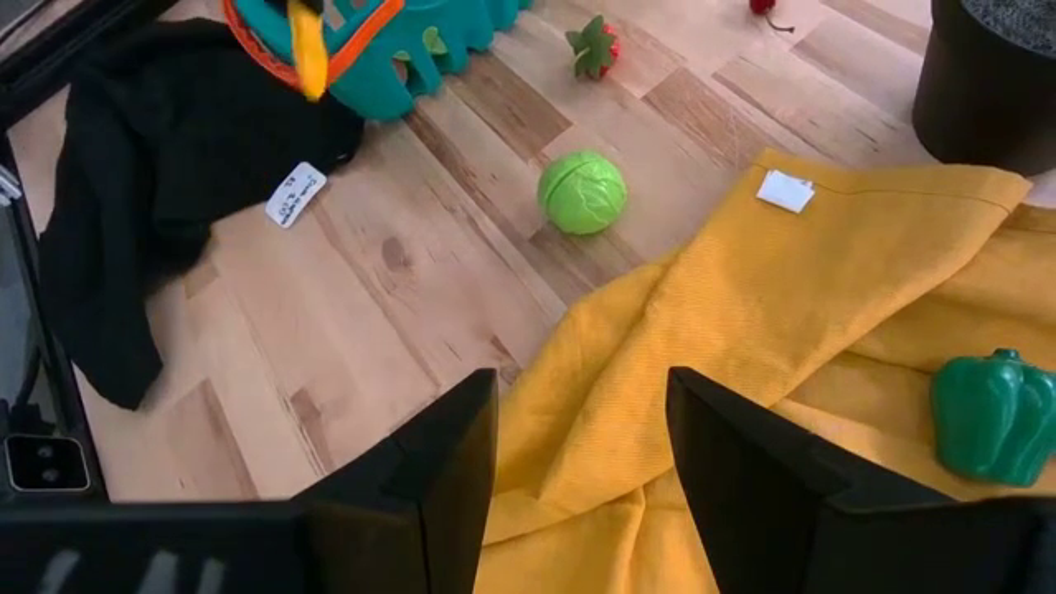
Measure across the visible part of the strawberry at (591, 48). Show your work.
Physical size: about 2.9 cm
Opposite edges: (574, 52), (616, 44)
Apparent size = sqrt((616 - 574)^2 + (52 - 44)^2) = 43 px
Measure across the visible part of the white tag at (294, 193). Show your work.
Physical size: about 5.2 cm
Opposite edges: (272, 220), (315, 168)
Apparent size = sqrt((315 - 272)^2 + (220 - 168)^2) = 67 px
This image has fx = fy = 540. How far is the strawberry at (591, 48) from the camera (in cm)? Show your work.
Depth = focal length * physical size / apparent size = 540 * 2.9 / 43 = 36.4 cm
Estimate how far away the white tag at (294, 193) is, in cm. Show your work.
Depth = focal length * physical size / apparent size = 540 * 5.2 / 67 = 41.9 cm
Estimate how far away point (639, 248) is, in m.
0.325
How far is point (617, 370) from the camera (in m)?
0.270
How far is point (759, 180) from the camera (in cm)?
30.6
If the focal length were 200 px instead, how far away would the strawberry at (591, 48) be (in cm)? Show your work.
Depth = focal length * physical size / apparent size = 200 * 2.9 / 43 = 13.5 cm
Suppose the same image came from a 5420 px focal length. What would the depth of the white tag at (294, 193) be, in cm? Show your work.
Depth = focal length * physical size / apparent size = 5420 * 5.2 / 67 = 420.7 cm
